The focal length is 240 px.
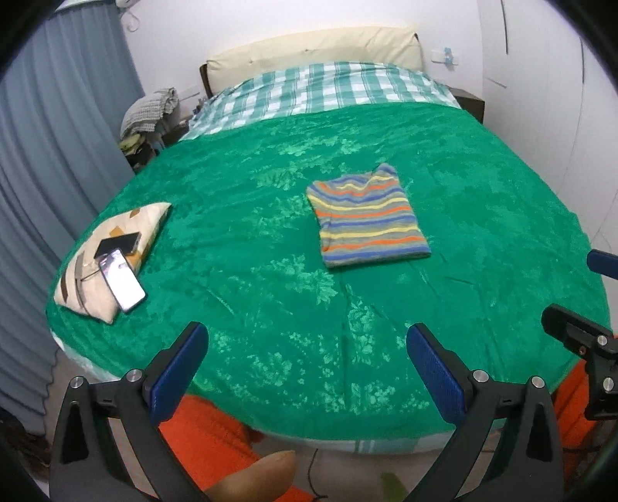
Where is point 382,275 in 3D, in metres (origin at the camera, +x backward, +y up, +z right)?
(-0.361, -0.029, 0.122)

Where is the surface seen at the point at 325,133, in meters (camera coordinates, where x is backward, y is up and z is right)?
(-0.770, 0.445, 0.074)

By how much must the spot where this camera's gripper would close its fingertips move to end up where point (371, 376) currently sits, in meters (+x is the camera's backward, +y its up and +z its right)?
(-0.140, -0.117, 0.085)

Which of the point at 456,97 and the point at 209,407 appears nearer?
the point at 209,407

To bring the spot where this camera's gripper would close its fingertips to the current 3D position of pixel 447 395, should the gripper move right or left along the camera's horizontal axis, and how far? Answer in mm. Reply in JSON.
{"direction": "right", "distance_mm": 52}

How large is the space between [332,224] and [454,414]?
380 mm

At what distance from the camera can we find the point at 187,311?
38.1 cm

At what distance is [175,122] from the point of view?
1747mm

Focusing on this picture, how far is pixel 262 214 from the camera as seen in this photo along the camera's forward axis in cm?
51.2

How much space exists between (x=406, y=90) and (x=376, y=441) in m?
1.53

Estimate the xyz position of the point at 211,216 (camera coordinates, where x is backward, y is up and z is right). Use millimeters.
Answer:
(-548, 101, -230)

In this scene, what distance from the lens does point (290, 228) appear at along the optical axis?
46.7cm

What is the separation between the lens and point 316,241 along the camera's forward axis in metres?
0.43

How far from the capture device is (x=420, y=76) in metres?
1.13

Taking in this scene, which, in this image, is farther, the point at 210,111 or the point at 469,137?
the point at 210,111

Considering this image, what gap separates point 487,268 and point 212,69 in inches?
81.20

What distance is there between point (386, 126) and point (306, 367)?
81.6cm

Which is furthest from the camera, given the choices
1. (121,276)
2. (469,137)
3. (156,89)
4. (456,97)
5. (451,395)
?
(156,89)

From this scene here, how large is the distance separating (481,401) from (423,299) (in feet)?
0.98

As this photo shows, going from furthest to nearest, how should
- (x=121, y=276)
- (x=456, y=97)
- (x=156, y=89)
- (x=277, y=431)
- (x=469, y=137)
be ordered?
(x=156, y=89) > (x=456, y=97) > (x=469, y=137) > (x=121, y=276) > (x=277, y=431)

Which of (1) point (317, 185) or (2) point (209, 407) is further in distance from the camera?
(1) point (317, 185)

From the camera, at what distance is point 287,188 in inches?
22.05

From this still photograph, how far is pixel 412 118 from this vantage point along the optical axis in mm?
774

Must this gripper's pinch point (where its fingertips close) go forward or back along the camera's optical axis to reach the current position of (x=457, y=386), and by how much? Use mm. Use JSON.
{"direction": "back", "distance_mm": 71}

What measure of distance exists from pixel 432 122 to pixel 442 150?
0.904 ft

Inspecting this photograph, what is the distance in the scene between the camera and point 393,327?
30.5 centimetres

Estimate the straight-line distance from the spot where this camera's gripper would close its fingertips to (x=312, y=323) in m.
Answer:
0.21
